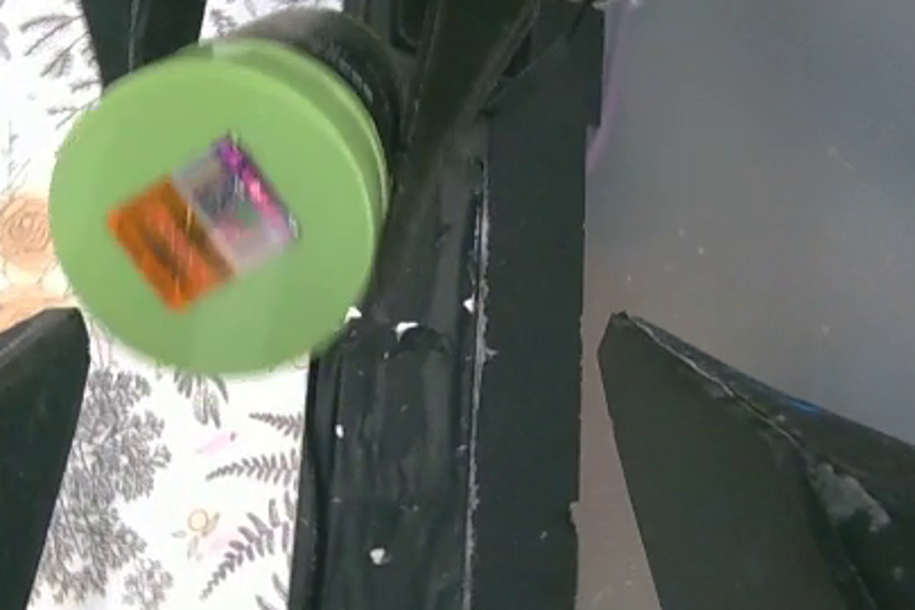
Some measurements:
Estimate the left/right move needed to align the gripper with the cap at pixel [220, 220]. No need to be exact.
left: 2 cm
